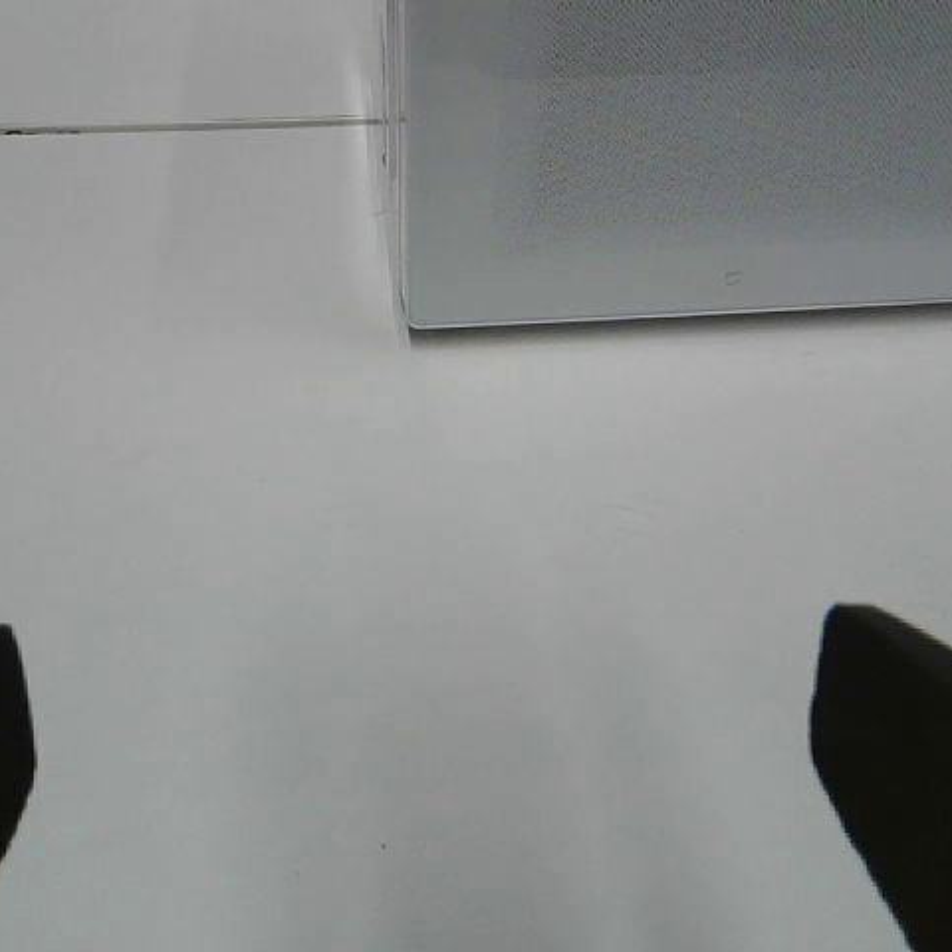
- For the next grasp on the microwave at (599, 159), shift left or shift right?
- right
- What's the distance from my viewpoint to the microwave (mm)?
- around 451 millimeters
